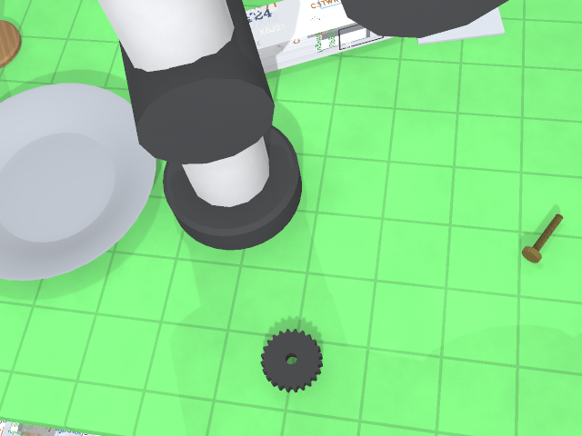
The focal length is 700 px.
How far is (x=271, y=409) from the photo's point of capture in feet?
1.634

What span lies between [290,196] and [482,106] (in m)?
0.188

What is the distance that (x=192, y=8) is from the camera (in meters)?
0.353

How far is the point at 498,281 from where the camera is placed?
20.59 inches

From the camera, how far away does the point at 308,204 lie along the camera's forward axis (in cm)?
56.7

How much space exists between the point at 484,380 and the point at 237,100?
10.34 inches

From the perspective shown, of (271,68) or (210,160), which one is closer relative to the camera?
(210,160)

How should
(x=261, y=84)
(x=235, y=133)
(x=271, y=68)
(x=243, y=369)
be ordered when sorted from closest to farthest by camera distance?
(x=261, y=84) → (x=235, y=133) → (x=243, y=369) → (x=271, y=68)

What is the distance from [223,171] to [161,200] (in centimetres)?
11.5

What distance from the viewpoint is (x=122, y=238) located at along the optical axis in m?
0.570

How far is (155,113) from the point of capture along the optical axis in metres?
0.391

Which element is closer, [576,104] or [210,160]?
[210,160]

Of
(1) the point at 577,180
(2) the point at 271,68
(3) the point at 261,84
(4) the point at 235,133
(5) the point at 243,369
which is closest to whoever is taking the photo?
(3) the point at 261,84

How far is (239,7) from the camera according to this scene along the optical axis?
1.406 ft

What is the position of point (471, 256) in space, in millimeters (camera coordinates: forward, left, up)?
(534, -137, -29)

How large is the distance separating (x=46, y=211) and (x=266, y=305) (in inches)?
8.08

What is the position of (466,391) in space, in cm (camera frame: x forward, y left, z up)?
(49.0, -12.2, -12.1)

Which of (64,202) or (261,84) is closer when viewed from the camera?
(261,84)

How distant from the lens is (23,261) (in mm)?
555

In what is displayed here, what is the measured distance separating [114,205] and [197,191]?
89 millimetres

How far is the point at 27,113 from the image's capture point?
24.33 inches

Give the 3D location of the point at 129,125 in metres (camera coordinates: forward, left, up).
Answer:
(0.598, 0.138, 0.079)

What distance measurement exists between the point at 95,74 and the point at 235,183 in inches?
8.97
